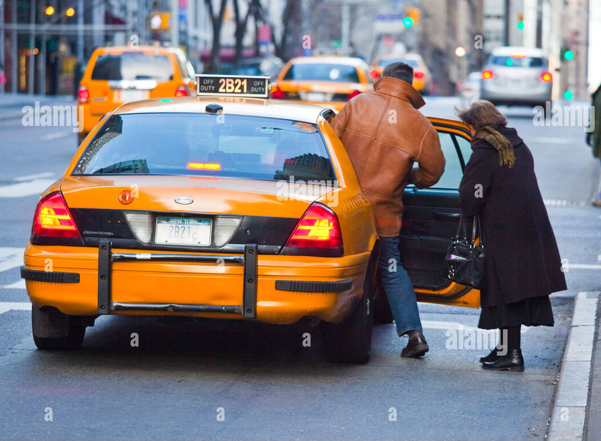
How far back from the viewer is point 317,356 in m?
7.26

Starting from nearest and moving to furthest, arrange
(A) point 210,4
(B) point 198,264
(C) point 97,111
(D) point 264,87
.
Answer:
(B) point 198,264 < (D) point 264,87 < (C) point 97,111 < (A) point 210,4

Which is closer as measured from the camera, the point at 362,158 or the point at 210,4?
the point at 362,158

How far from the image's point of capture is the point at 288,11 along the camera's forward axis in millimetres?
53611

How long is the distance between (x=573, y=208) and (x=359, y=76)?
6113mm

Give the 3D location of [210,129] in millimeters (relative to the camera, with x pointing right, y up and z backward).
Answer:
(-530, 536, -7033)

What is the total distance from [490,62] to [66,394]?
29046mm

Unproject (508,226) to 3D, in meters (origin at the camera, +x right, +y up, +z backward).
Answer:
(1.22, -0.04, -7.00)

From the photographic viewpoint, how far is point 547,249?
23.2ft

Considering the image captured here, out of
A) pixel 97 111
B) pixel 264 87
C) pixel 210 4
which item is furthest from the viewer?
pixel 210 4

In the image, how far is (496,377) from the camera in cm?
702

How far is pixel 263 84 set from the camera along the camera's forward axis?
8.17 m

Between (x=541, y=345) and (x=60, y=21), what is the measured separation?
140ft

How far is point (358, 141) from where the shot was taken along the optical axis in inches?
287

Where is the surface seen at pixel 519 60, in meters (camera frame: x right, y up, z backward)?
(6.10, 4.47, -33.36)

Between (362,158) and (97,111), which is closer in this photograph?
(362,158)

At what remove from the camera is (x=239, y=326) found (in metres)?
6.68

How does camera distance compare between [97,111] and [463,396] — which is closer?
[463,396]

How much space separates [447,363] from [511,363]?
40 cm

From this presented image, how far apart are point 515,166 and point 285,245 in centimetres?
156

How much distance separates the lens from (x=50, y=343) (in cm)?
703

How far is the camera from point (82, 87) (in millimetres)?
19876

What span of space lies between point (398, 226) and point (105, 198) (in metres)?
1.87
